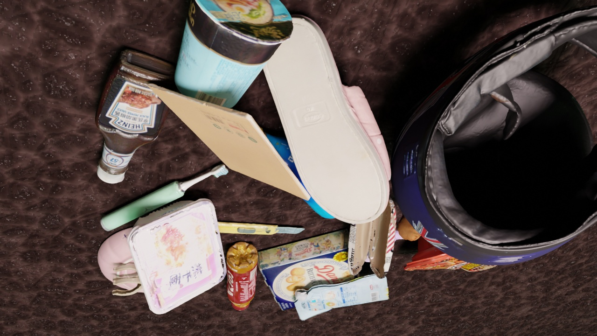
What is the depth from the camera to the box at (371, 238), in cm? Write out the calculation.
Edge pixels: (388, 200), (381, 277)
Physical size across the view ≈ 13.8 cm
Size in pixels = sqrt((388 - 381)^2 + (277 - 200)^2) = 77 px
Focal length ≈ 430 px
Distance = focal length * physical size / size in pixels = 430 * 13.8 / 77 = 77.1 cm
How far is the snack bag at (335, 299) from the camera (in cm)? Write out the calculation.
Edge pixels: (294, 306), (387, 282)
Physical size across the view ≈ 19.2 cm
Size in pixels = sqrt((387 - 294)^2 + (306 - 282)^2) = 96 px
Distance = focal length * physical size / size in pixels = 430 * 19.2 / 96 = 86.0 cm
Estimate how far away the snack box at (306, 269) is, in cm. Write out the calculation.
Edge pixels: (259, 270), (347, 246)
Physical size across the view ≈ 18.4 cm
Size in pixels = sqrt((347 - 259)^2 + (270 - 246)^2) = 91 px
Distance = focal length * physical size / size in pixels = 430 * 18.4 / 91 = 86.9 cm
